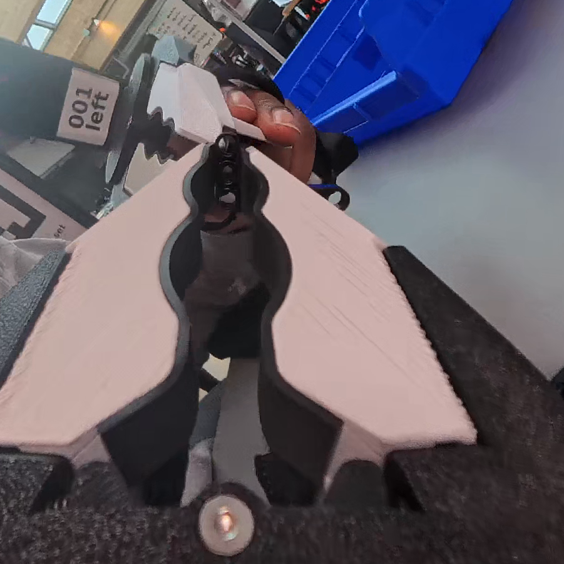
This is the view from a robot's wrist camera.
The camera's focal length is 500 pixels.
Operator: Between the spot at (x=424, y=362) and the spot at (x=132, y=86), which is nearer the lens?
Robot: the spot at (x=424, y=362)
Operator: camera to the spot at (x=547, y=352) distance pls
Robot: 20.0 cm
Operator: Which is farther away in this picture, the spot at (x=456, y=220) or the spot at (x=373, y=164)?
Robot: the spot at (x=373, y=164)
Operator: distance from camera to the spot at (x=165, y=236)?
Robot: 9.6 cm
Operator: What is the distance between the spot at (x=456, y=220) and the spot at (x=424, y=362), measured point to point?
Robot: 23.1 cm
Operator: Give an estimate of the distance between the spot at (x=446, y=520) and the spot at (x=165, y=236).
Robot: 6.3 cm
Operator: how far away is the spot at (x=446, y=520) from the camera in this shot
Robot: 6.2 cm
